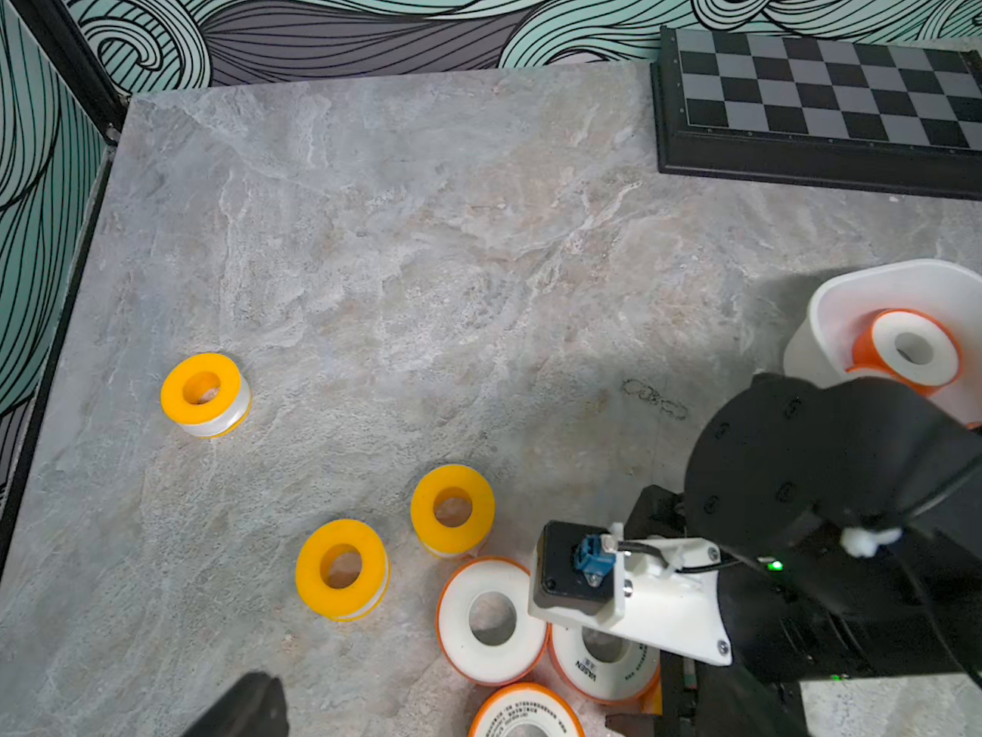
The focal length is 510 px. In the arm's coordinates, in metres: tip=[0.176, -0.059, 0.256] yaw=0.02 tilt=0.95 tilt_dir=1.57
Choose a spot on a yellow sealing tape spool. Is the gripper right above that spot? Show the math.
Yellow sealing tape spool: pixel (338, 538)
Where the gripper would land: (484, 685)
Gap right in the image ≈ -0.100 m
Gap up in the image ≈ 0.084 m
Image right, in the arm's axes = (cos(yaw), sin(yaw)) = (cos(0.02), sin(0.02)) = (1.000, 0.020)
Image up, in the arm's axes = (-sin(yaw), cos(yaw)) = (-0.020, 1.000)
Move = gap right · image right + gap up · image up = -0.100 · (1.000, 0.020) + 0.084 · (-0.020, 1.000) = (-0.102, 0.082) m
Target = tip + move = (0.176, -0.059) + (-0.102, 0.082) = (0.074, 0.023) m
Length of the move = √((-0.102)² + 0.082²) = 0.131 m
Lined up (within 0.02 m)? 0.131 ≥ 0.02, so no
